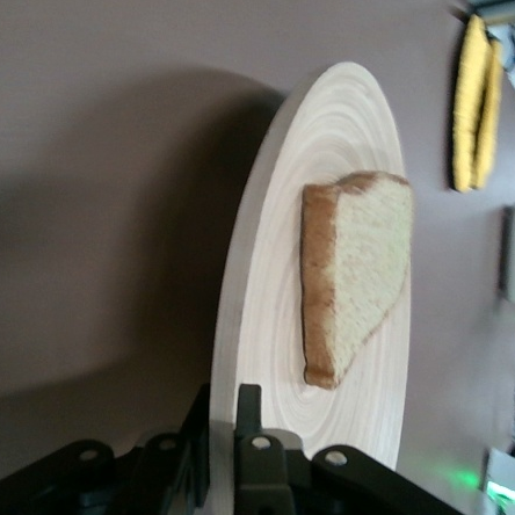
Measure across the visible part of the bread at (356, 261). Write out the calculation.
Real size: about 10.3 cm
Opposite edges: (356, 172), (356, 354)
Size in the image = 354 - 172 = 182 px
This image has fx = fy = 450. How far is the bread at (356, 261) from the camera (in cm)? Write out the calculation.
Depth = focal length * real size / size in the image = 450 * 10.3 / 182 = 25.5 cm
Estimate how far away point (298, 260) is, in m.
0.227
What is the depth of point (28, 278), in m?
0.151
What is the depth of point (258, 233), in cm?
14.5
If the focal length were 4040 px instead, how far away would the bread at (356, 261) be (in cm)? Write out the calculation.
Depth = focal length * real size / size in the image = 4040 * 10.3 / 182 = 228.6 cm
